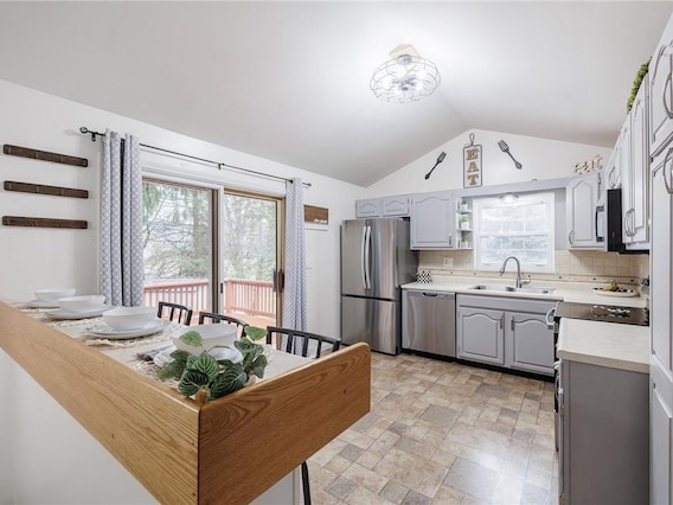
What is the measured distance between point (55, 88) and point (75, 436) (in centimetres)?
205

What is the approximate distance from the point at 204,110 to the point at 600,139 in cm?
367

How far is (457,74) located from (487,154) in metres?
1.53

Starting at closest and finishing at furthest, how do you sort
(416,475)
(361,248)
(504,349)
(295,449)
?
(295,449)
(416,475)
(504,349)
(361,248)

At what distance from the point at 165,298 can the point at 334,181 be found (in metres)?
2.50

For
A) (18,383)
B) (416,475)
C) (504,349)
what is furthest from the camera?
(504,349)

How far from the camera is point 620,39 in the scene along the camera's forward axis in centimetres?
172

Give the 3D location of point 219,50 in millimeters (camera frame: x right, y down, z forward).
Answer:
(-746, -1300, 2097)

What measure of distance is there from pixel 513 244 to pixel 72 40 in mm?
4268

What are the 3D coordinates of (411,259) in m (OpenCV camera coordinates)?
(1.02, 0.09, 4.28)

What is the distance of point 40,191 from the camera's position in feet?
6.59

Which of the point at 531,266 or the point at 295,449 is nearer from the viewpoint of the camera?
the point at 295,449

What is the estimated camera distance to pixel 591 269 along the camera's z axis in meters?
3.32

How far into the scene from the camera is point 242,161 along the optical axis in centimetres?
322

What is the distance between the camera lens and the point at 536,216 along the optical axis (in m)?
3.70

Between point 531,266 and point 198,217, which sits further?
point 531,266

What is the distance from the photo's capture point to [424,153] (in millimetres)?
4343

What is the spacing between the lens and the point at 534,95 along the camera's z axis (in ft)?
8.67

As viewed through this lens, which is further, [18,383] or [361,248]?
[361,248]

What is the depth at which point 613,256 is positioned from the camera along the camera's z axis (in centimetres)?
321

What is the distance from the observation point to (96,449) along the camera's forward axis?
3.32 feet

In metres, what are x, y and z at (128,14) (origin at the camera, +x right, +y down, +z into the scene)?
(-1.11, -1.27, 1.77)

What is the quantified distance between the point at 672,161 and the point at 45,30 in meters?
2.78
